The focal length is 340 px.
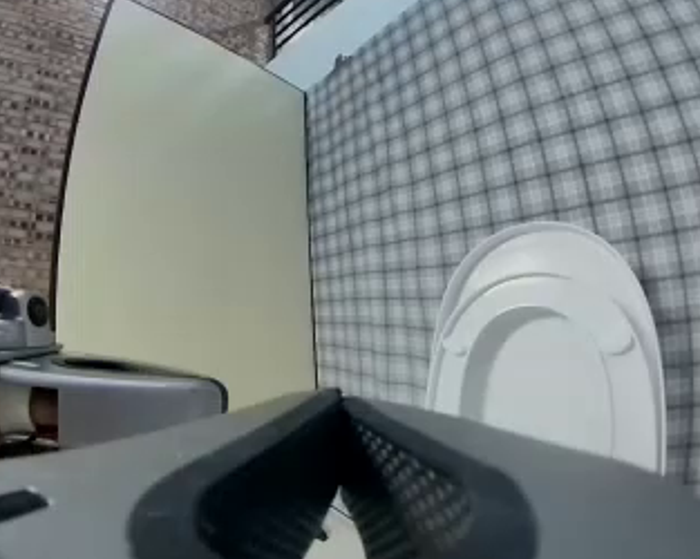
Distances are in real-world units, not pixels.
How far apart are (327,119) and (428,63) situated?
505 millimetres

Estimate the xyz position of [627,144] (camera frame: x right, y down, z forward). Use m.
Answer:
(0.552, -0.248, 0.520)

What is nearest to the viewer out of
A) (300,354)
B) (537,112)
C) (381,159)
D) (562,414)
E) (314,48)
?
(562,414)

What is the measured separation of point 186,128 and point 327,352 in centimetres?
91.4

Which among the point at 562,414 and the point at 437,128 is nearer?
the point at 562,414

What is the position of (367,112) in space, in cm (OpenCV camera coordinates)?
(6.5, -57.0, 106.1)

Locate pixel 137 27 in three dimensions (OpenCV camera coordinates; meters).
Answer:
(-0.651, -0.745, 0.737)

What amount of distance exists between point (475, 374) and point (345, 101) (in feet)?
3.45

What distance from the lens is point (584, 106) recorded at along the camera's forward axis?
1.862 feet

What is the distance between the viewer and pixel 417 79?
2.913ft

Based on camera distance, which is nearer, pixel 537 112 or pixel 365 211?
pixel 537 112

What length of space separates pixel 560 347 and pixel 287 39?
3579mm

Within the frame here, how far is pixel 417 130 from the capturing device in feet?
2.96

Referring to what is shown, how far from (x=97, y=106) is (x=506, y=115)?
105.0 centimetres

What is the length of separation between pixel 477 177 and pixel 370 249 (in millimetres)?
416

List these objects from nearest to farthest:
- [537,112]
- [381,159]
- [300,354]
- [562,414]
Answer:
[562,414]
[537,112]
[381,159]
[300,354]

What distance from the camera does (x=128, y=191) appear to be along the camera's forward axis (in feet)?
2.53

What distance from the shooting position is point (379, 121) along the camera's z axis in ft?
3.35

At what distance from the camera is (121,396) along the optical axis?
0.12 meters

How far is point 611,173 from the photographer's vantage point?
54.9 centimetres

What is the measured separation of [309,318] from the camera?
130.7 centimetres

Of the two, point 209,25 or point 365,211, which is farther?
point 209,25

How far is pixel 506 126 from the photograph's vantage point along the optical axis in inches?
27.58
